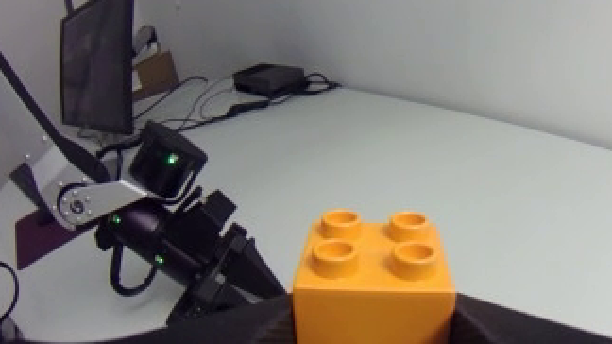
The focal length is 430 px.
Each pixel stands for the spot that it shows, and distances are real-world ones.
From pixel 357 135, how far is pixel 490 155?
26.6 cm

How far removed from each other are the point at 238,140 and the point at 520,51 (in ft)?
1.966

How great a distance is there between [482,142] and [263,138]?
44.8 centimetres

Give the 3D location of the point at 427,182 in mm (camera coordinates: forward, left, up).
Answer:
(612, -178, -15)

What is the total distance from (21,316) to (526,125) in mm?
922

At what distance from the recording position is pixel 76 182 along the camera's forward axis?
1.150 feet

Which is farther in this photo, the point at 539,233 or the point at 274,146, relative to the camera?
the point at 274,146

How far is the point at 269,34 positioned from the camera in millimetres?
1348

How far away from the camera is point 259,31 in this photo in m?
1.391

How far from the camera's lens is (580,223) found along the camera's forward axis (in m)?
0.447

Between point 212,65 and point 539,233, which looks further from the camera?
point 212,65

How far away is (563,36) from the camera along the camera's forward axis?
591mm

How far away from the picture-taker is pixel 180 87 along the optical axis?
5.188 ft

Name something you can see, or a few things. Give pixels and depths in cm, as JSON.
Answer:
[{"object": "small orange two-by-two brick", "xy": [378, 276], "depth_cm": 8.8}]

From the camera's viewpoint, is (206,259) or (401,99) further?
(401,99)

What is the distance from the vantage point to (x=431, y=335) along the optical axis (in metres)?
0.087

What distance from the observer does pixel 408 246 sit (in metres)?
0.092

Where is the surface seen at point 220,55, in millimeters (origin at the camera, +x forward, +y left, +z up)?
(1736, 369, 481)
